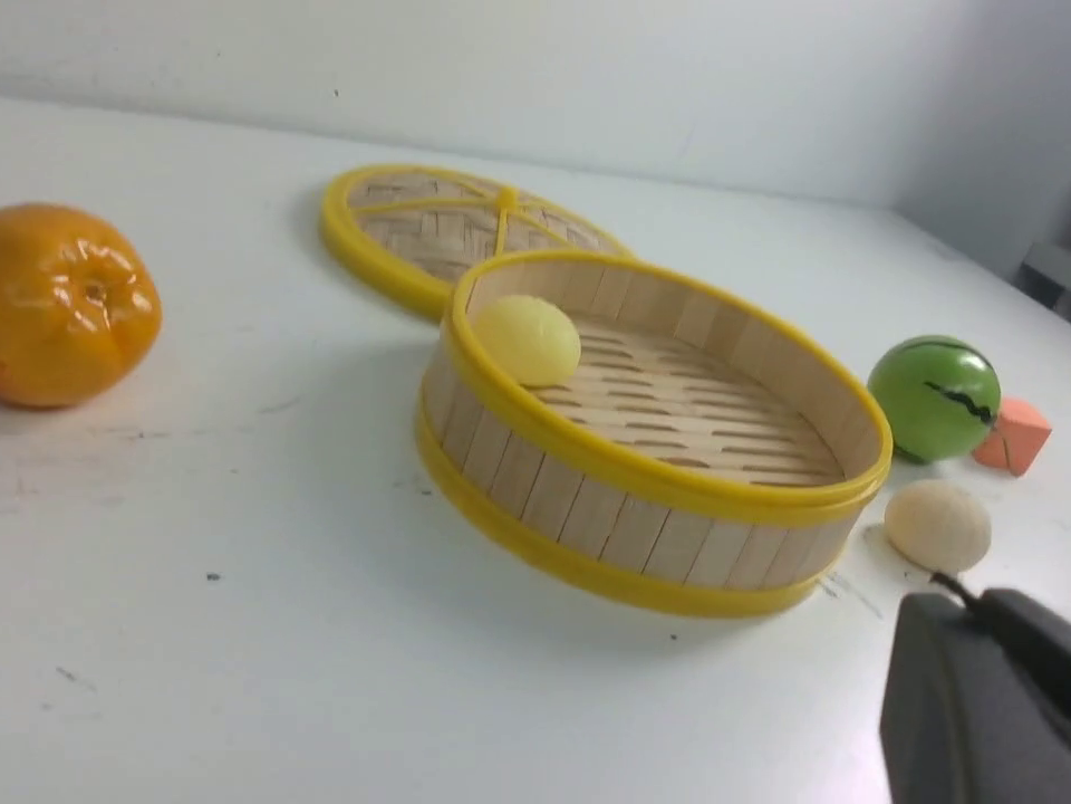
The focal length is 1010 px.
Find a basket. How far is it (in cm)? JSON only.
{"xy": [671, 478], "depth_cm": 38.5}
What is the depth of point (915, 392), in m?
0.575
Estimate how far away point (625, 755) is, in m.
0.348
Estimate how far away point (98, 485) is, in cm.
38.1
